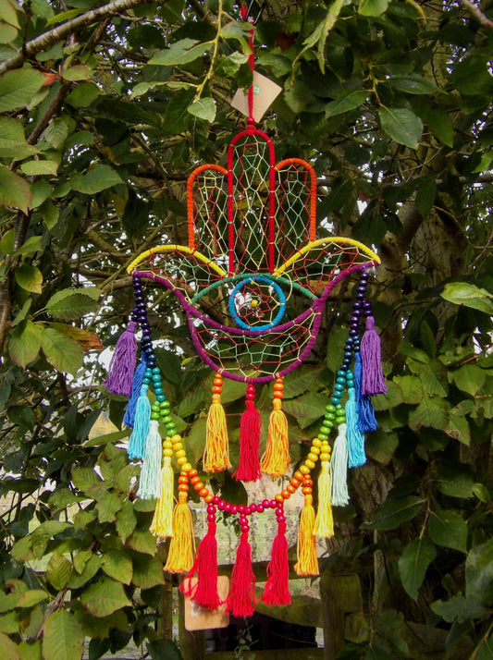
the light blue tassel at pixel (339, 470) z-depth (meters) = 1.21
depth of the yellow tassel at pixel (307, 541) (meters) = 1.22
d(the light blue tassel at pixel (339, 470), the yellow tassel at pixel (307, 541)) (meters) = 0.09
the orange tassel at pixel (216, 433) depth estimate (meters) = 1.21
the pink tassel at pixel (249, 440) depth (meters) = 1.21
